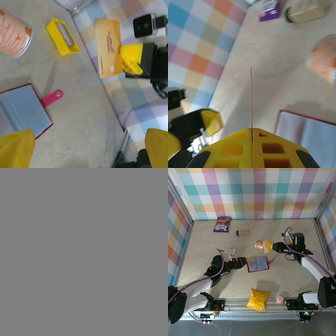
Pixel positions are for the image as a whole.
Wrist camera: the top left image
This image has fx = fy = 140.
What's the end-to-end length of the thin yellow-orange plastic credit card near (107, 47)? About 8.5 centimetres.
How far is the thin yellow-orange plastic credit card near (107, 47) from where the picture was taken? The thin yellow-orange plastic credit card near (107, 47) sits about 20.8 centimetres away.
